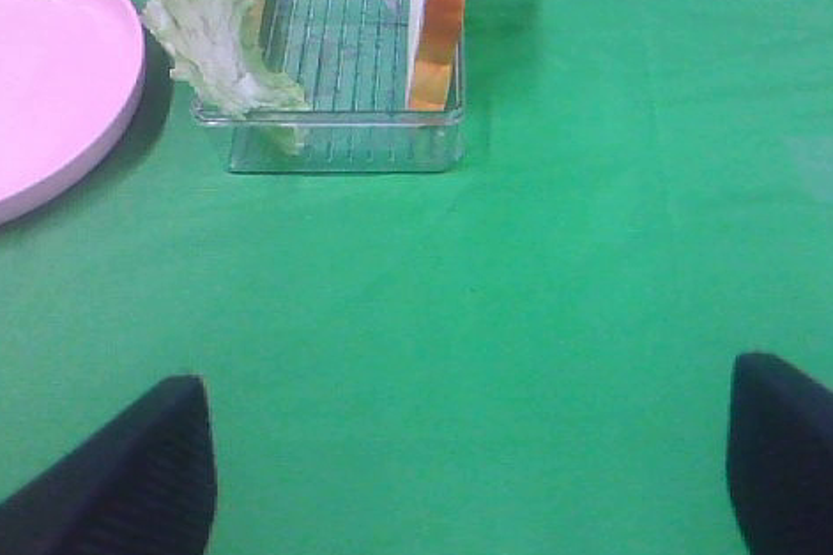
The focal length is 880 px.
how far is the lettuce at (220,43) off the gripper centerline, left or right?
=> 4.4 in left.
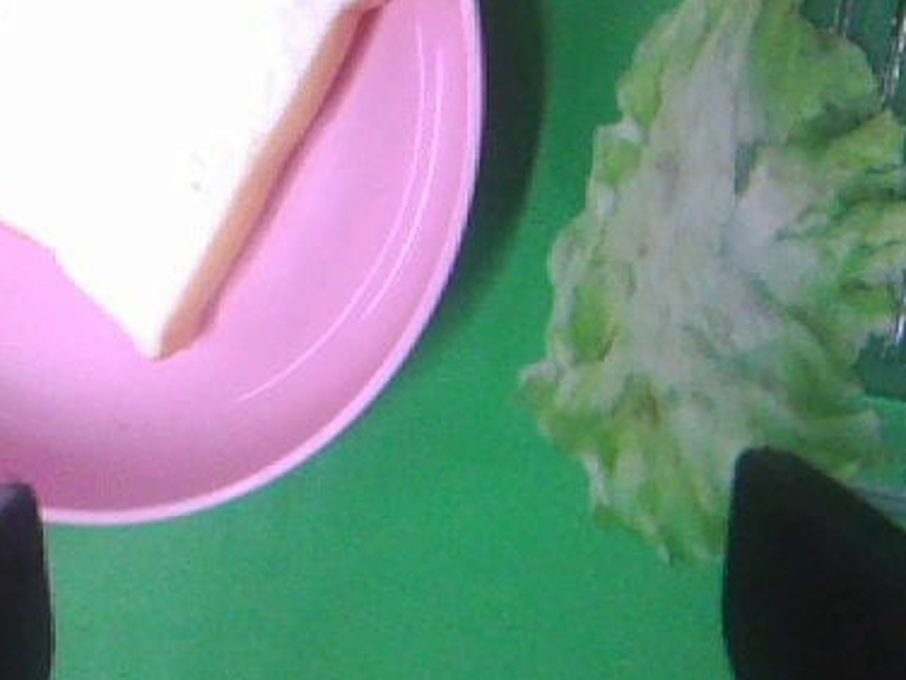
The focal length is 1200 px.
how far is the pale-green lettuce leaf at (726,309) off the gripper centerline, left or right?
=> 2.7 in right.
